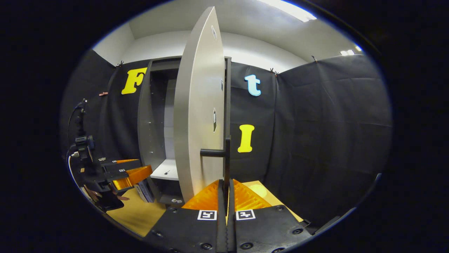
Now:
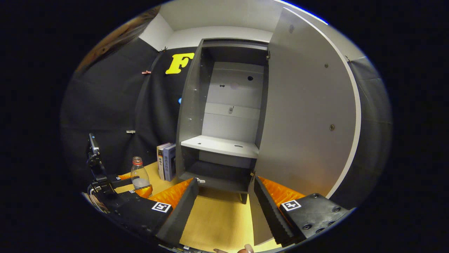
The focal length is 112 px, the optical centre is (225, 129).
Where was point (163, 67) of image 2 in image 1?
[119, 86]
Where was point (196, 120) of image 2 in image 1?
[157, 147]
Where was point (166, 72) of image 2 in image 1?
[122, 92]
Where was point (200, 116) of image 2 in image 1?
[160, 142]
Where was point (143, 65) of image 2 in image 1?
[100, 85]
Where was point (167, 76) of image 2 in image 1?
[123, 96]
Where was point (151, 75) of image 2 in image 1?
[108, 96]
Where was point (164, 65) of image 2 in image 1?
[120, 84]
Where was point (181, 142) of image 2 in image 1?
[150, 174]
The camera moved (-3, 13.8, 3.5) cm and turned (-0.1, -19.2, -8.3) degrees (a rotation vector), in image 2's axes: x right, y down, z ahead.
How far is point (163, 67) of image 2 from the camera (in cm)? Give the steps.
In image 1: (119, 86)
Lens distortion: too large to triangulate
Depth ≈ 89.5 cm
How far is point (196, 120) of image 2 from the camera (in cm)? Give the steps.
In image 1: (157, 147)
Lens distortion: too large to triangulate
Depth ≈ 59.8 cm
